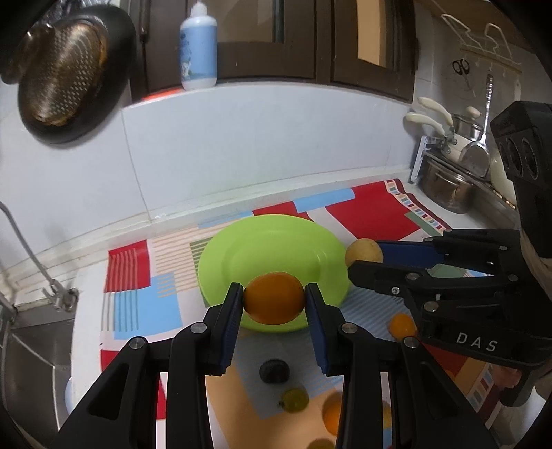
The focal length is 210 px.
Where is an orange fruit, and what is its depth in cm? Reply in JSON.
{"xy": [275, 296], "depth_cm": 10.3}
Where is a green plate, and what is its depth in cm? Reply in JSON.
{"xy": [254, 247], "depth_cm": 33.3}
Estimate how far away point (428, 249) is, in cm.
11.1
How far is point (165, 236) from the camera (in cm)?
34.0
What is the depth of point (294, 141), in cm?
36.4
